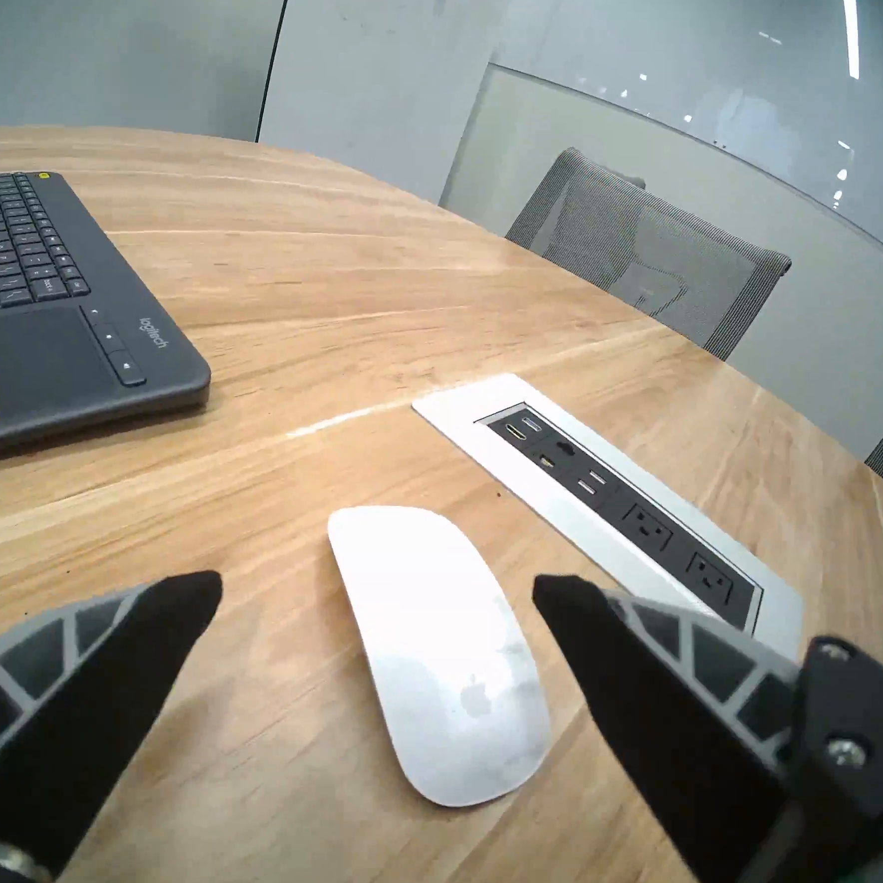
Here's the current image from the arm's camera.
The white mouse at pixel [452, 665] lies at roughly 14 cm from the camera.
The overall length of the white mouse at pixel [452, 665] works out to 11 cm.
